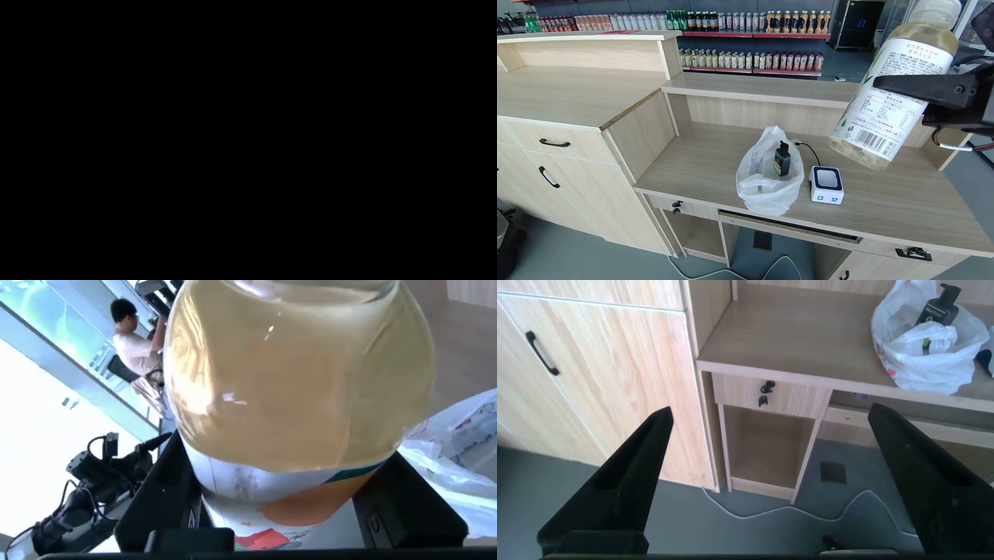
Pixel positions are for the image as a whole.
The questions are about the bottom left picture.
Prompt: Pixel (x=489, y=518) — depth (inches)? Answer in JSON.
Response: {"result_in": 13.8}

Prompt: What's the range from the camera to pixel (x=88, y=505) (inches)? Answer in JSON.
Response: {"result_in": 19.1}

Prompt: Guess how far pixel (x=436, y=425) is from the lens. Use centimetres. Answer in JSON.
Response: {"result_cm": 47.0}

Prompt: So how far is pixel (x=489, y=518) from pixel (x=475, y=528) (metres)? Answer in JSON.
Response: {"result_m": 0.026}

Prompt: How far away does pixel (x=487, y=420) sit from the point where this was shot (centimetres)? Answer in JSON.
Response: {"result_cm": 46.3}

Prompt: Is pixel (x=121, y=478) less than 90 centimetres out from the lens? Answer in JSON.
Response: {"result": true}

